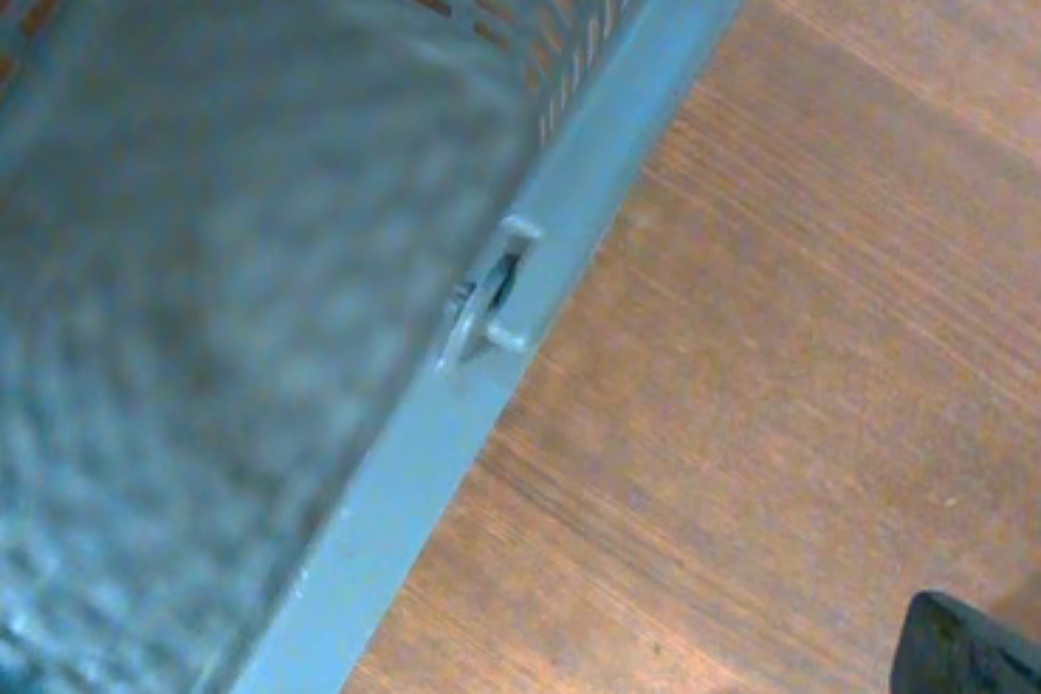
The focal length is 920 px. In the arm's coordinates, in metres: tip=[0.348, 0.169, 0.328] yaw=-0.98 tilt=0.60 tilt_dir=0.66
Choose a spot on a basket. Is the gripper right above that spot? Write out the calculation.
Basket: pixel (100, 128)
Spot straight below the gripper: (483, 503)
Offset right in the picture ~ -0.178 m
Offset up in the picture ~ 0.171 m
Picture right, in the arm's axes = (cos(yaw), sin(yaw)) = (cos(-0.98), sin(-0.98)) = (0.557, -0.830)
Picture up, in the arm's axes = (-sin(yaw), cos(yaw)) = (0.830, 0.557)
Move = offset right * picture right + offset up * picture up = -0.178 * (0.557, -0.830) + 0.171 * (0.830, 0.557) = (0.043, 0.243) m
New position = tip + move = (0.348, 0.169) + (0.043, 0.243) = (0.391, 0.412) m
Length of the move = sqrt(0.043**2 + 0.243**2) = 0.247 m
Lined up (within 0.02 m)? 0.247 >= 0.02, so no
